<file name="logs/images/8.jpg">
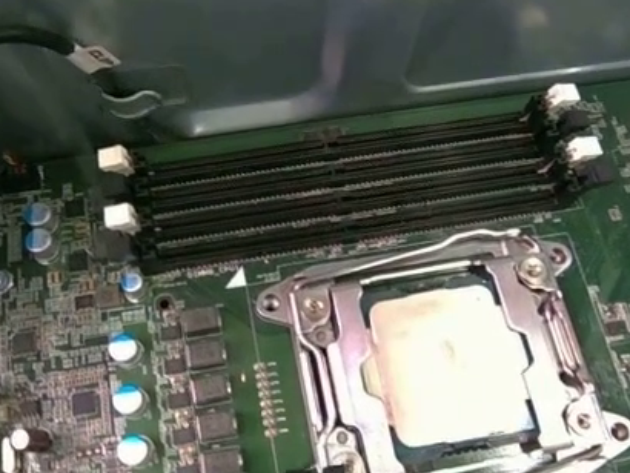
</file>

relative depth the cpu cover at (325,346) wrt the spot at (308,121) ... -3 centimetres
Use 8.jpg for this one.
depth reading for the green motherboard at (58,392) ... 17 centimetres
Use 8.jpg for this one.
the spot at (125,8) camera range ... 16 centimetres
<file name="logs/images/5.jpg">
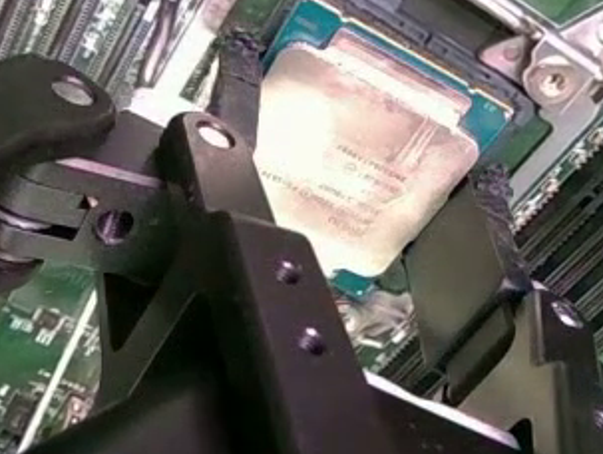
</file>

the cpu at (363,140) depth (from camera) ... 14 centimetres
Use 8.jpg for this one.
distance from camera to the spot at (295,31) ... 18 centimetres
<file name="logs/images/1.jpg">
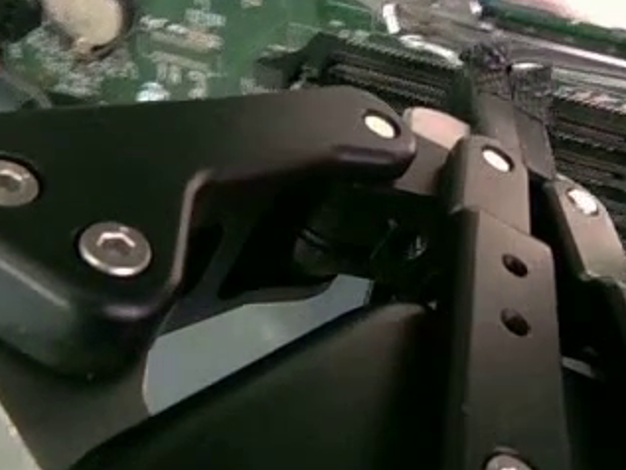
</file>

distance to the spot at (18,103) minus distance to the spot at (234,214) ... 13 centimetres
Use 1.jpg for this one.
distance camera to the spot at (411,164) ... 12 centimetres
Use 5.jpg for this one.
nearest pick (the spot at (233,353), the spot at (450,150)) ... the spot at (233,353)
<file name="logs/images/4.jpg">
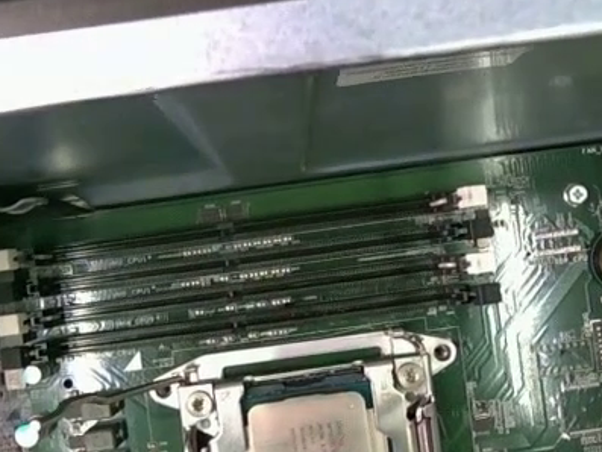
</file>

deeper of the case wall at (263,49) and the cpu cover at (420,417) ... the cpu cover
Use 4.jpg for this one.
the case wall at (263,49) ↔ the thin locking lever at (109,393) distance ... 17 centimetres
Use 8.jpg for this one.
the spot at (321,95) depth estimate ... 21 centimetres
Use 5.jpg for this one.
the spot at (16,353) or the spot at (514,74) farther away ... the spot at (16,353)
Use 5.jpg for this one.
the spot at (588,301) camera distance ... 18 centimetres
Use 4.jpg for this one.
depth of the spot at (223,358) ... 20 centimetres
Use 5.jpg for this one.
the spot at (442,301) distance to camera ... 14 centimetres
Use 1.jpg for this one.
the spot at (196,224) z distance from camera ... 9 centimetres
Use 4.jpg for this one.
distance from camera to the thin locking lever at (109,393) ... 20 centimetres
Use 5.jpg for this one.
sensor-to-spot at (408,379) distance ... 20 centimetres
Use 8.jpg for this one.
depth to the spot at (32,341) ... 18 centimetres
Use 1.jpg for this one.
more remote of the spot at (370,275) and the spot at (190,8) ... the spot at (190,8)
